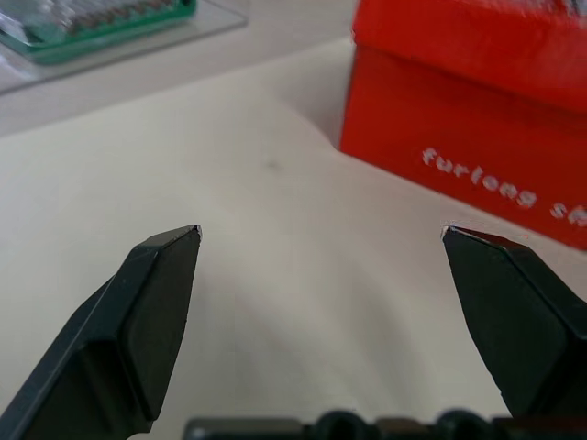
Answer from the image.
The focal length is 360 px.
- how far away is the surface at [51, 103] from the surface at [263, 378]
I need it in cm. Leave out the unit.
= 21.8
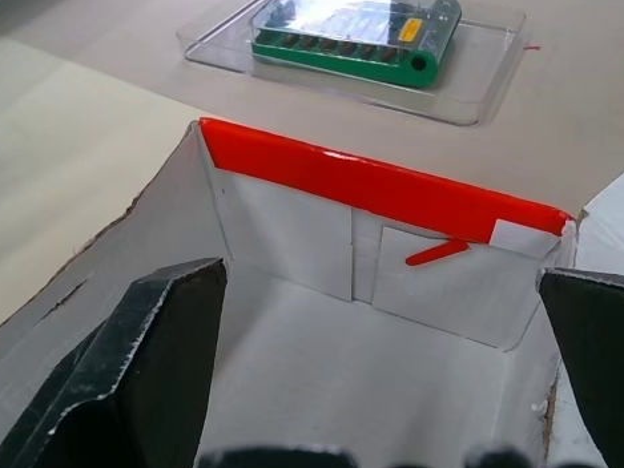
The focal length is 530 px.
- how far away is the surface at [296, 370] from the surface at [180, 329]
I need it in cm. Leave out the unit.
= 15.1
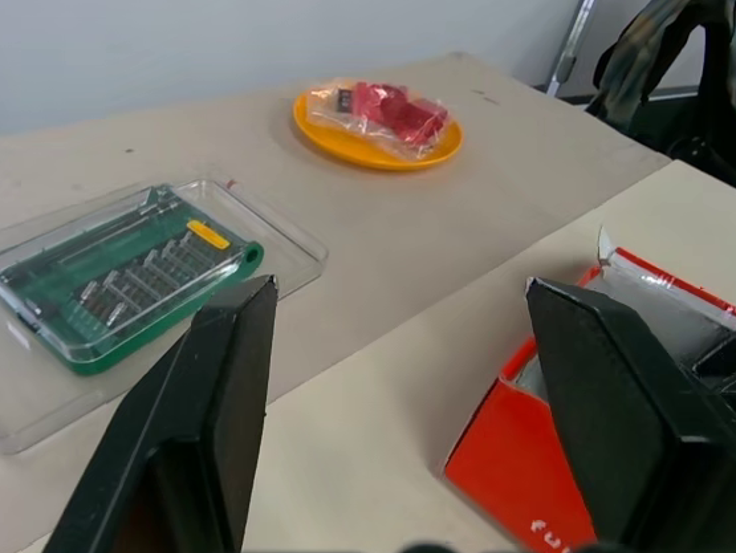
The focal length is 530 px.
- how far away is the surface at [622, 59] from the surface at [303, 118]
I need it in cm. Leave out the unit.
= 87.2
